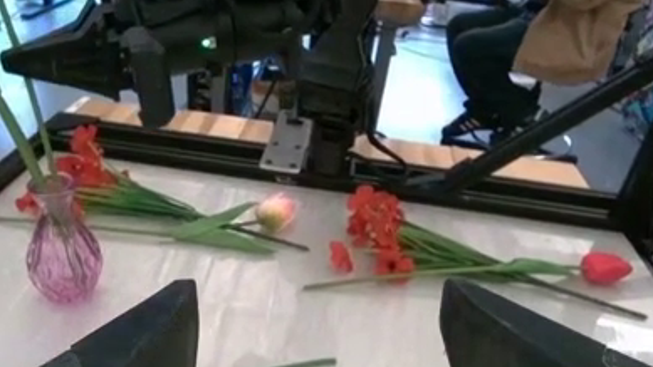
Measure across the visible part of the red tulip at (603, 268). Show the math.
Physical size ≈ 4.9 cm
Edges: (581, 268), (632, 268)
Size in pixels = 632 − 581 = 51 px
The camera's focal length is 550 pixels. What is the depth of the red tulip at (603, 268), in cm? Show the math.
Distance from the camera = focal length × physical size / size in pixels = 550 × 4.9 / 51 = 52.8 cm
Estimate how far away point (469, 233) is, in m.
0.615
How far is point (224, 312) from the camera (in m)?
0.475
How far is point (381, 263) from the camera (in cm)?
53.4
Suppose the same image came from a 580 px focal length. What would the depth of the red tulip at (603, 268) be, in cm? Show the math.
Distance from the camera = focal length × physical size / size in pixels = 580 × 4.9 / 51 = 55.7 cm
